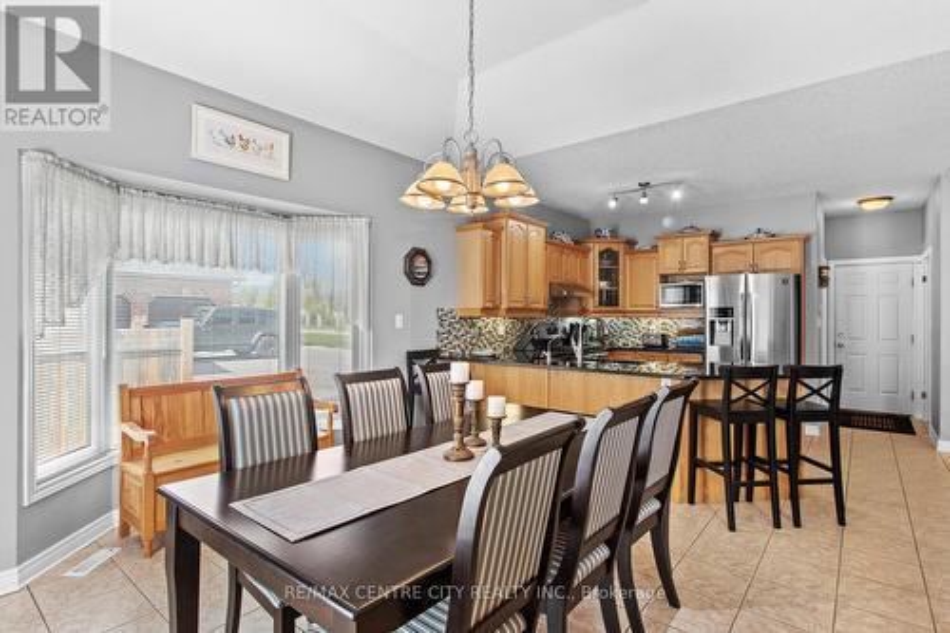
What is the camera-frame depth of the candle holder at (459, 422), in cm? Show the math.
Edge pixels: (458, 382), (458, 462)
Physical size across the view ≈ 32.0 cm
Size in pixels = 462 - 382 = 80 px
Focal length ≈ 490 px
Distance from the camera = focal length * physical size / size in pixels = 490 * 32.0 / 80 = 196.0 cm
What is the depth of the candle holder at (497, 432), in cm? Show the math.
Edge pixels: (496, 417), (497, 447)
Physical size across the view ≈ 12.0 cm
Size in pixels = sqrt((497 - 496)^2 + (447 - 417)^2) = 30 px
Distance from the camera = focal length * physical size / size in pixels = 490 * 12.0 / 30 = 196.0 cm
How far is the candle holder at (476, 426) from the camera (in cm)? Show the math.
Edge pixels: (471, 400), (476, 448)
Physical size across the view ≈ 21.6 cm
Size in pixels = sqrt((476 - 471)^2 + (448 - 400)^2) = 48 px
Distance from the camera = focal length * physical size / size in pixels = 490 * 21.6 / 48 = 220.5 cm
